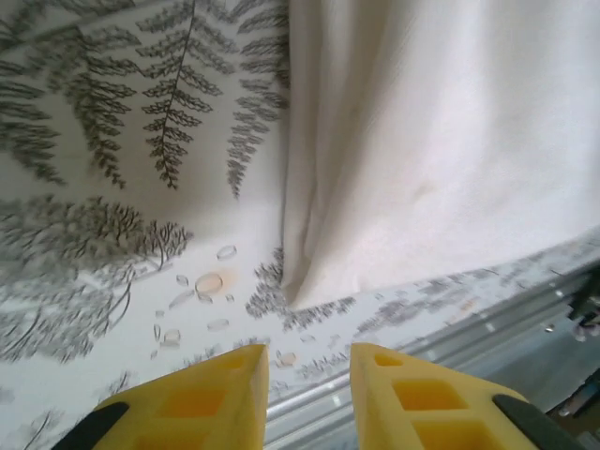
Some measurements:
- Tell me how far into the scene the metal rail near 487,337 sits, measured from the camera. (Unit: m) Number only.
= 0.299
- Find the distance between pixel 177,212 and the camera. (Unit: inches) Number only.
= 4.0
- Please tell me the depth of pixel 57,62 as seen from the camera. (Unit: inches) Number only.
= 2.8
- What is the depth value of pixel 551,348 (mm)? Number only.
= 430
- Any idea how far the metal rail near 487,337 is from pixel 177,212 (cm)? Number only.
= 28.9
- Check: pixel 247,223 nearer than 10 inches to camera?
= yes
